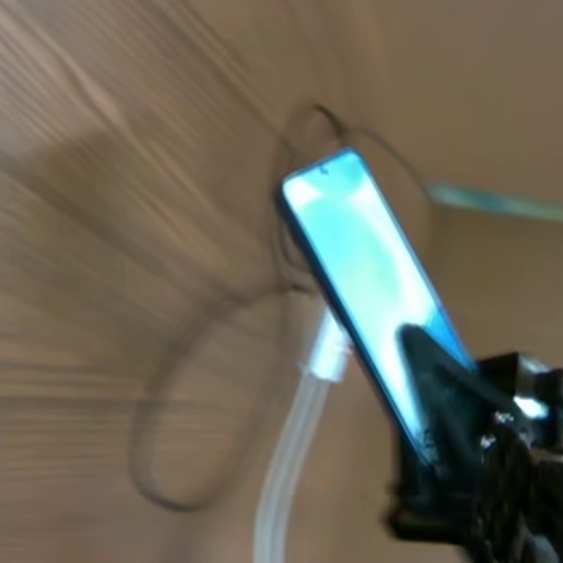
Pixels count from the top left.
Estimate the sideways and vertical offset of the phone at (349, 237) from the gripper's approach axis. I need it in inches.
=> Right 2.5 inches, down 1.7 inches.
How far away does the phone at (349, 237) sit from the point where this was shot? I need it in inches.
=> About 11.1 inches.
